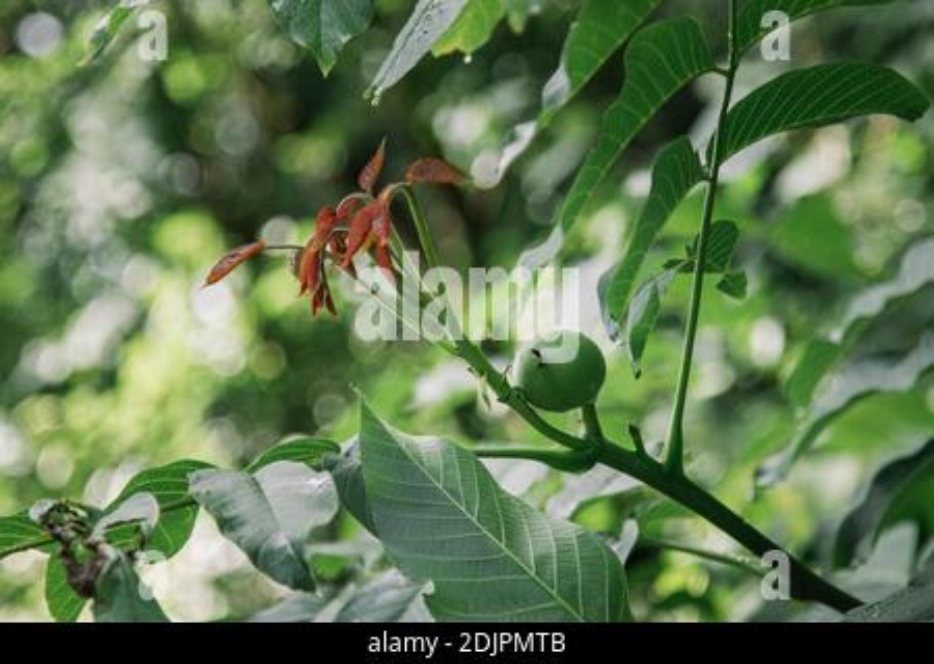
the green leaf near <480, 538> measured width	5.7 cm
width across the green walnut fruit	3.8 cm
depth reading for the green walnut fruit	87.2 cm
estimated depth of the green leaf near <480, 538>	81.1 cm
